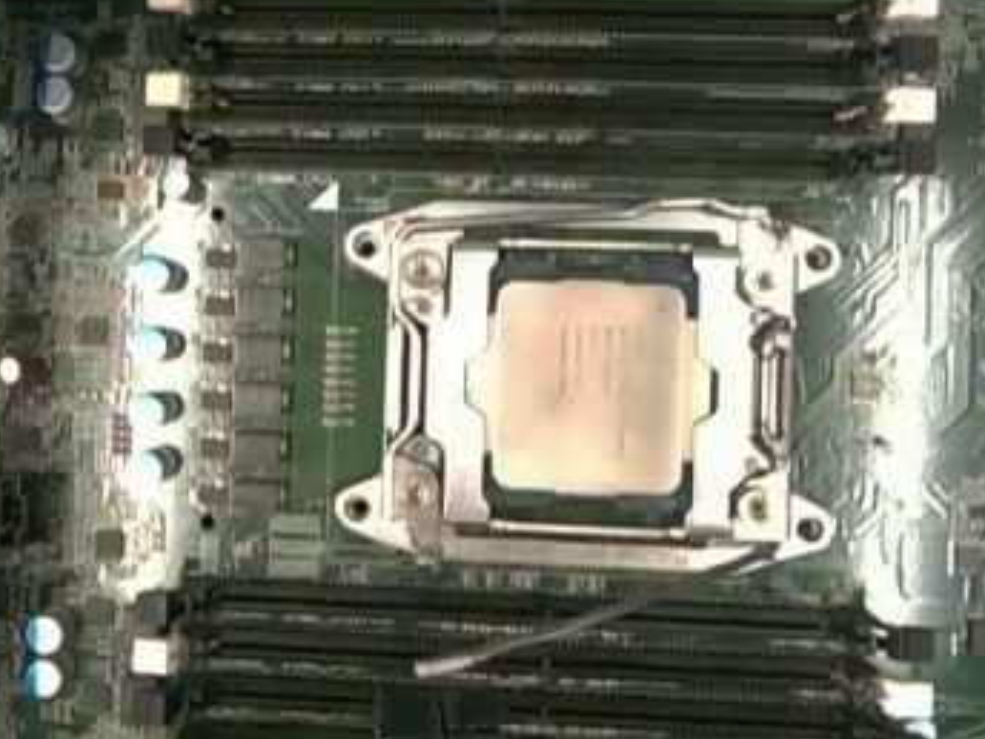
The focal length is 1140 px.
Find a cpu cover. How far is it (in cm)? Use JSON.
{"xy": [588, 233], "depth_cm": 23.8}
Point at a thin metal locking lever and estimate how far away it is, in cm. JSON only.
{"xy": [574, 622], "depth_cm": 23.7}
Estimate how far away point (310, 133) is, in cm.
24.4
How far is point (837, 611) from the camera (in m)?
0.231
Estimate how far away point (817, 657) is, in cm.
23.1
